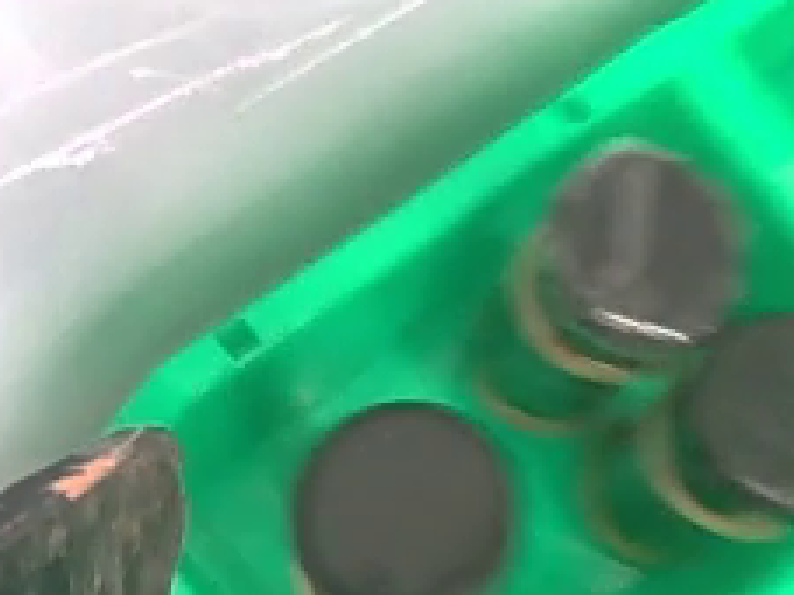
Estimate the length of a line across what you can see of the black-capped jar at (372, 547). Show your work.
Real size ≈ 3.7 cm
Edges: (295, 547), (508, 547)
Apparent size = 508 - 295 = 213 px
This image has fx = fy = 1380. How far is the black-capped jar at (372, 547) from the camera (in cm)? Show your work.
Distance = focal length · real size / apparent size = 1380 · 3.7 / 213 = 24.0 cm
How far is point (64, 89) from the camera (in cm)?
20.5
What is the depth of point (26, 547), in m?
0.112
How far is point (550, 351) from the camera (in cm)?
28.6
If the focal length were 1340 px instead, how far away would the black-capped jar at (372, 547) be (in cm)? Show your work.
Distance = focal length · real size / apparent size = 1340 · 3.7 / 213 = 23.3 cm
